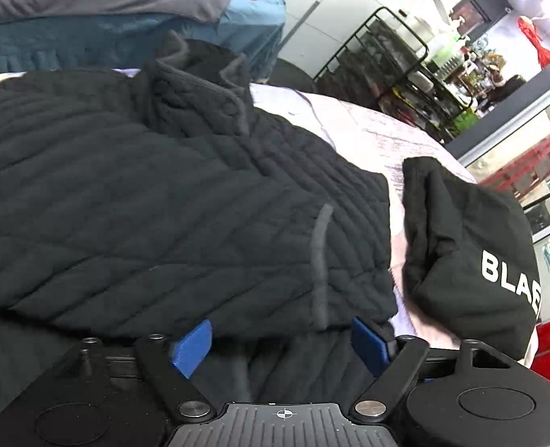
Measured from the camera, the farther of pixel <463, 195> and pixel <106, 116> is pixel <463, 195>.
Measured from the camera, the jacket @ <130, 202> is seven inches away.
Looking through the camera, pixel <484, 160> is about seventy inches away.
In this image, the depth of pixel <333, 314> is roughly ten inches.
